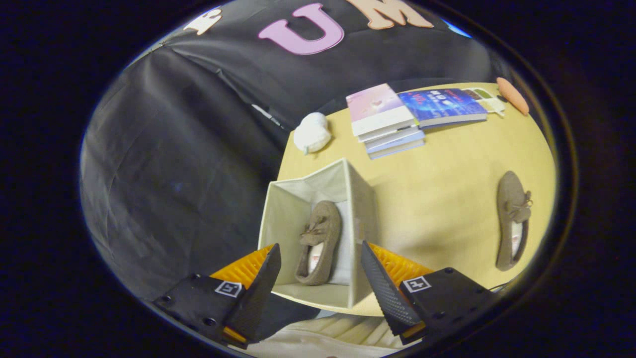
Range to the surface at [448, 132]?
33.6 cm
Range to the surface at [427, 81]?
49.3 cm
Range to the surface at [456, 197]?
26.5 cm
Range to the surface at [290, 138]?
79.5 cm
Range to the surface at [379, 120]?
37.4 cm
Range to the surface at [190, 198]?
44.7 cm
